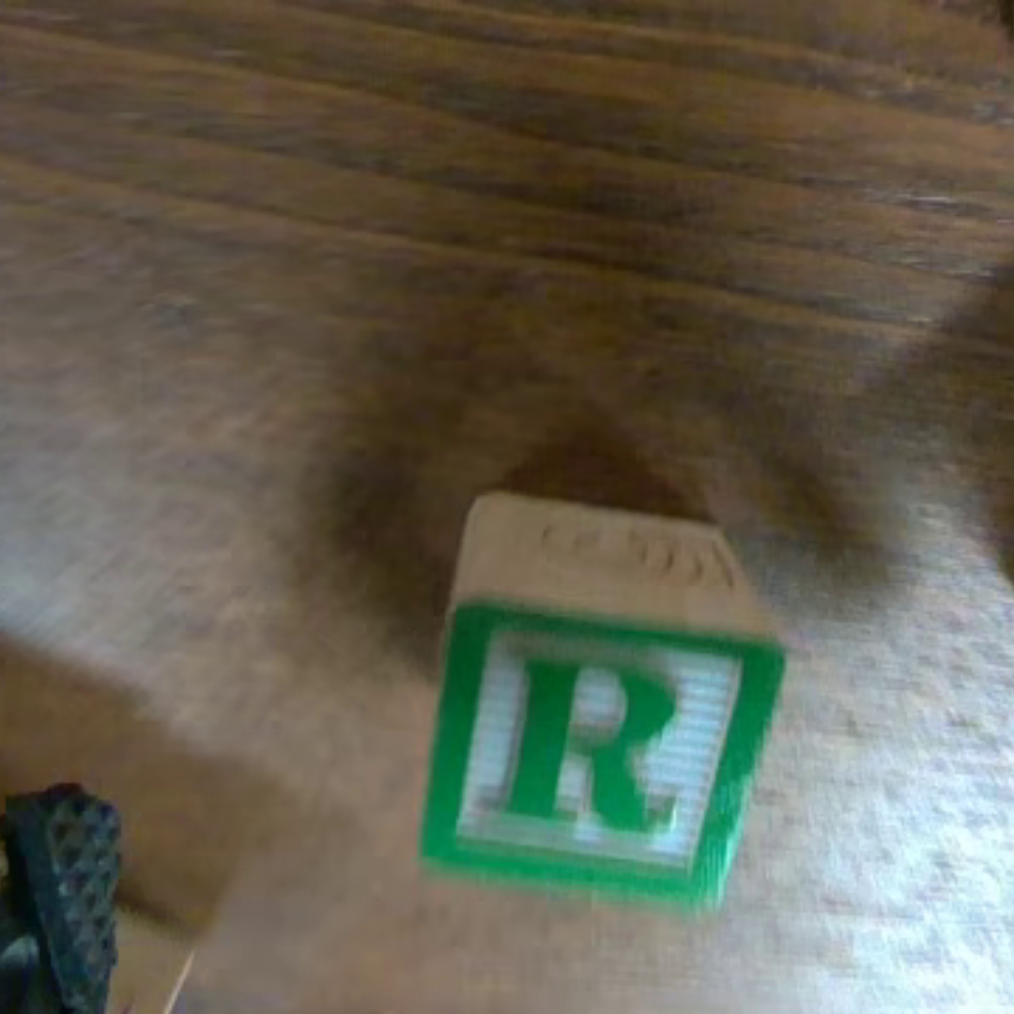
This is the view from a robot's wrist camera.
depth from camera for the green-topped wooden cube at [612, 637]
Give it in cm. Answer: 7.9
What width must the gripper clear to close on the green-topped wooden cube at [612, 637]? Give it in cm. Answer: 2.8
